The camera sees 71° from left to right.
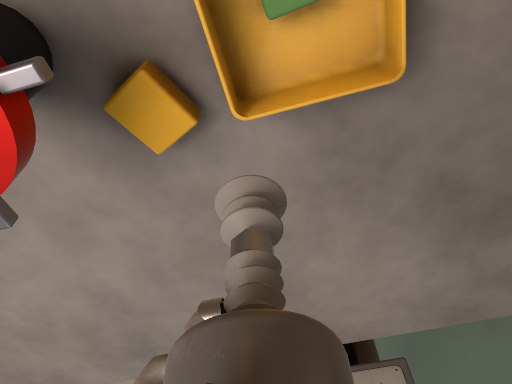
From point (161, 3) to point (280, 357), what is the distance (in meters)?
0.224

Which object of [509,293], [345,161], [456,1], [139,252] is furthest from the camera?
[509,293]

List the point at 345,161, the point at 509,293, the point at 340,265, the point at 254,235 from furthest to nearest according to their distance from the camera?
the point at 509,293 > the point at 340,265 > the point at 345,161 > the point at 254,235

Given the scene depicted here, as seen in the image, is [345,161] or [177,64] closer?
[177,64]

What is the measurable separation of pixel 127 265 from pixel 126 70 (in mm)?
203

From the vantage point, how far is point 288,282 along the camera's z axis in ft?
1.291

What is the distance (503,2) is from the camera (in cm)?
22.9

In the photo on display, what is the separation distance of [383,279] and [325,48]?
26.5 cm

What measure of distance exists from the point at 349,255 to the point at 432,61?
0.198 m

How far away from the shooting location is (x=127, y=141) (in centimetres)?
28.0

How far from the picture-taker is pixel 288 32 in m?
0.231

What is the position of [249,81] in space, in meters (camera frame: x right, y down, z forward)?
(-0.004, -0.077, 0.250)

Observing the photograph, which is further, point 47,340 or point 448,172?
point 47,340

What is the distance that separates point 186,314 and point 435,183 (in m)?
0.302

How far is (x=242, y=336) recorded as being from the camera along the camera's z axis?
0.065 metres

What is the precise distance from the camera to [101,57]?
0.788 feet

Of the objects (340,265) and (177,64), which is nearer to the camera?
(177,64)

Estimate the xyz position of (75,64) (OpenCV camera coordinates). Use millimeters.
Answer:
(-121, -86, 243)

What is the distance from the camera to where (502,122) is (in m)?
0.282

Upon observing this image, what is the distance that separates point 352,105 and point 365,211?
10.9cm

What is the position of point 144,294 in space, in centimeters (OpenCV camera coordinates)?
(-12.3, 11.3, 39.7)

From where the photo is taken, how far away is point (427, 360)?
1310 mm

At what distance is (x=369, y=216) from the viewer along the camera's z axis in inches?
13.30
